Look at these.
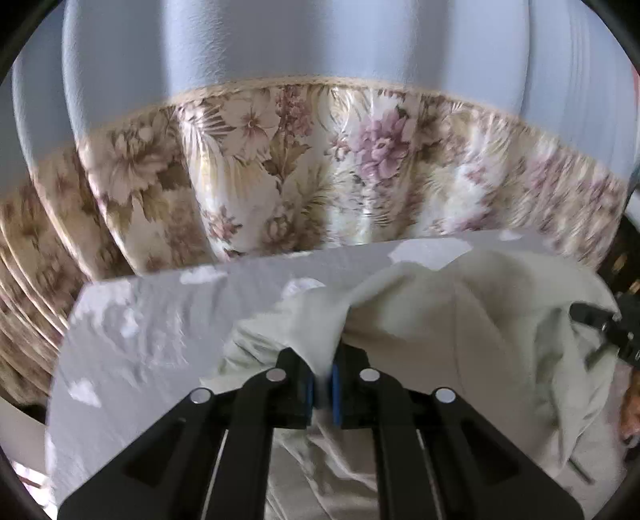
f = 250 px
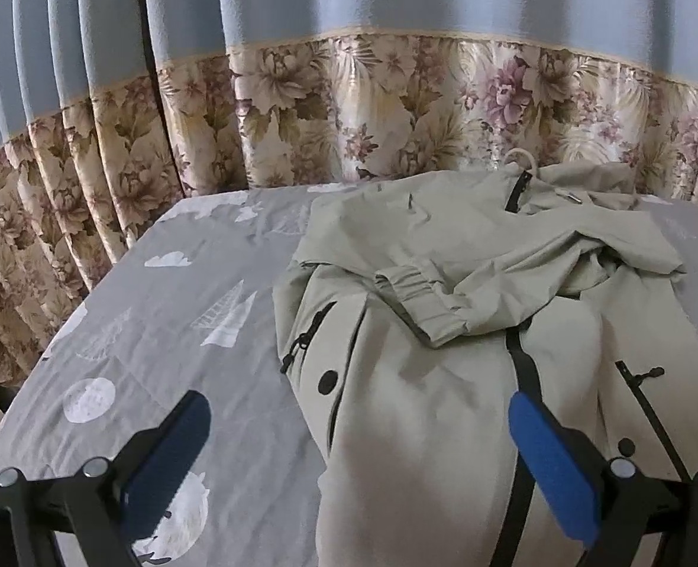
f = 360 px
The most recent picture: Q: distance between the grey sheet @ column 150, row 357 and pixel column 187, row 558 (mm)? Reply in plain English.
About 191mm, straight-line.
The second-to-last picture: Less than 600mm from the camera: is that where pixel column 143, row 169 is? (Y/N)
Y
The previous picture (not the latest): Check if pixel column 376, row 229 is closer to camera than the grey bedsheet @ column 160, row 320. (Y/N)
N
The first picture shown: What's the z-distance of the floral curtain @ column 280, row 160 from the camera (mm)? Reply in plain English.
Looks like 346mm.
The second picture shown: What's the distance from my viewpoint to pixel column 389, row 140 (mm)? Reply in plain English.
It's about 554mm away.
